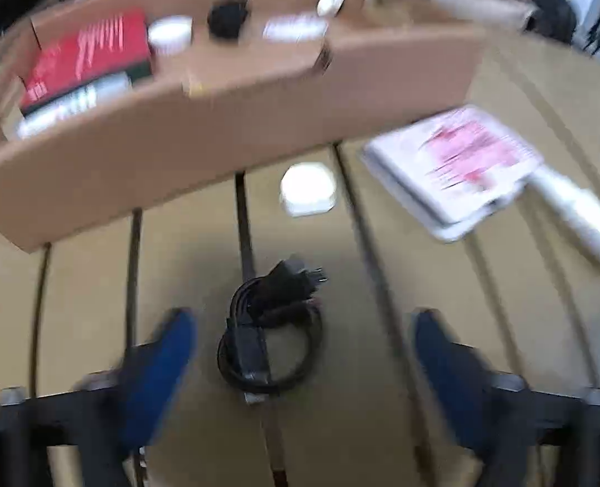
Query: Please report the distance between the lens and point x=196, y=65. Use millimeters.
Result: 235
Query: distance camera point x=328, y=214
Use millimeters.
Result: 174
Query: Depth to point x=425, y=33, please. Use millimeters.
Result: 150
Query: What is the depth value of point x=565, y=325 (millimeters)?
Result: 146
